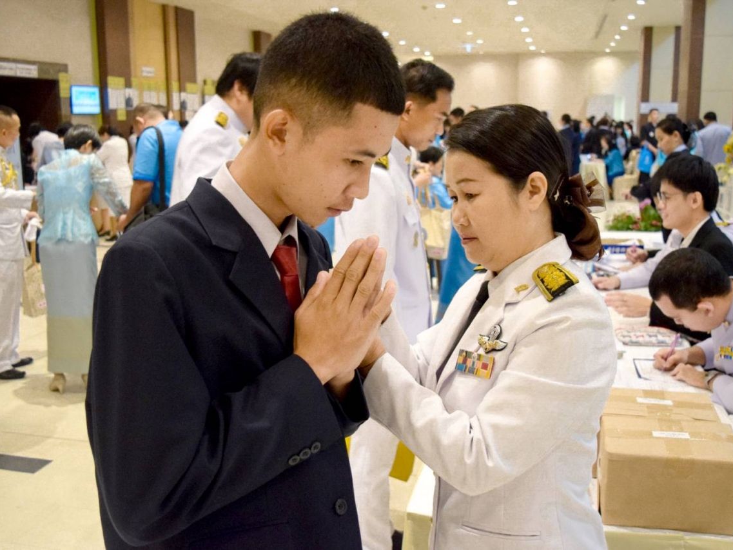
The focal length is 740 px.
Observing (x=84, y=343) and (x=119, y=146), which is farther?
(x=119, y=146)

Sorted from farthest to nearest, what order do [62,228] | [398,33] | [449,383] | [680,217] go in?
[398,33] > [62,228] > [680,217] > [449,383]

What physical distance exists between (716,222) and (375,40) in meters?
3.56

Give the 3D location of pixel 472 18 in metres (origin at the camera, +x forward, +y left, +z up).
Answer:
(17.39, -2.48, 6.01)

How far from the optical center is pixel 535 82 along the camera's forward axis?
26434 millimetres

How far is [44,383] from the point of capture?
15.9 ft

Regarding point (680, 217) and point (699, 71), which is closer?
point (680, 217)

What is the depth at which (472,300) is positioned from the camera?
61.6 inches

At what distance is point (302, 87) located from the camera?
1.04 m

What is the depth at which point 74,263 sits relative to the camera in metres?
4.67

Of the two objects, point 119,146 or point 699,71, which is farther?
point 699,71

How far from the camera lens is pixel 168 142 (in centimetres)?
381

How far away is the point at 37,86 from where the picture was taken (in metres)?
11.7

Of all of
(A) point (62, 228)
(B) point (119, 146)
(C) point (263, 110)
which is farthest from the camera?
(B) point (119, 146)

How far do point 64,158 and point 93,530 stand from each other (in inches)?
101

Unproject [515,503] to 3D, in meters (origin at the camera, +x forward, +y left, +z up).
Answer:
(1.30, -0.26, -0.40)

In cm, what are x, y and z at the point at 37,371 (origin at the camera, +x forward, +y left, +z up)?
(511, 224, -66)

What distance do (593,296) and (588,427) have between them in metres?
0.23

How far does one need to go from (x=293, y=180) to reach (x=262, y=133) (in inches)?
3.4

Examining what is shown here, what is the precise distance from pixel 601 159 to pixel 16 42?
10.8m

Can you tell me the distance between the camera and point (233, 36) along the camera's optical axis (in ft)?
57.9

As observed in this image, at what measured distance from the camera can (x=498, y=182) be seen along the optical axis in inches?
54.7

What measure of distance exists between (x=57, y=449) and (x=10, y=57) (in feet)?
27.8
